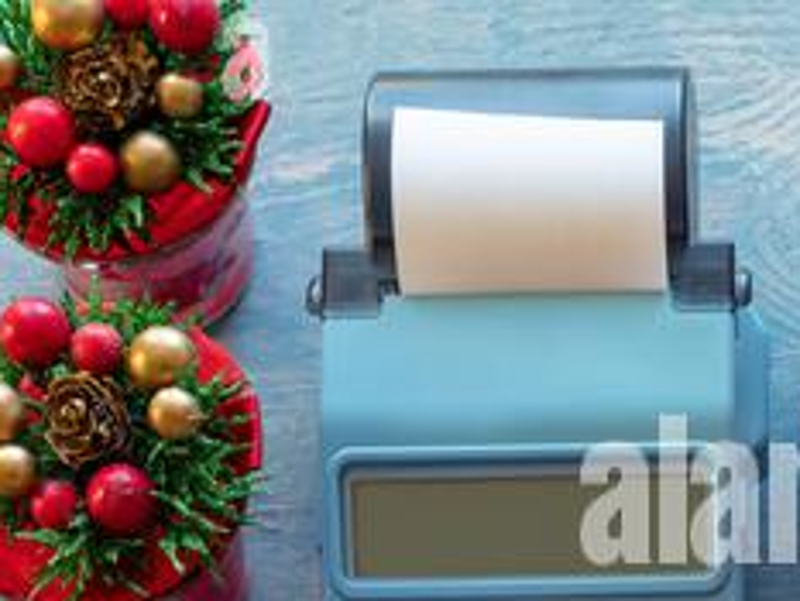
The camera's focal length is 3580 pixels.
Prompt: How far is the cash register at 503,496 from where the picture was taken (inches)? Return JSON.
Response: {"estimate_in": 33.1}

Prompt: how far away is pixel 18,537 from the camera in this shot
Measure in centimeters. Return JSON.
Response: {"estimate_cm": 81.7}

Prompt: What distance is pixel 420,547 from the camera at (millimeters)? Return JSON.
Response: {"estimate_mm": 842}

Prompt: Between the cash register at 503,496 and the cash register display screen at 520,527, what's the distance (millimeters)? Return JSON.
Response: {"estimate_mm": 8}

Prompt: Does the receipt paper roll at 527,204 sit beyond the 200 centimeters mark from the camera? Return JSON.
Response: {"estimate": false}

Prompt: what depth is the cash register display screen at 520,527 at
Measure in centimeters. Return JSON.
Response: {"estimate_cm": 84.1}

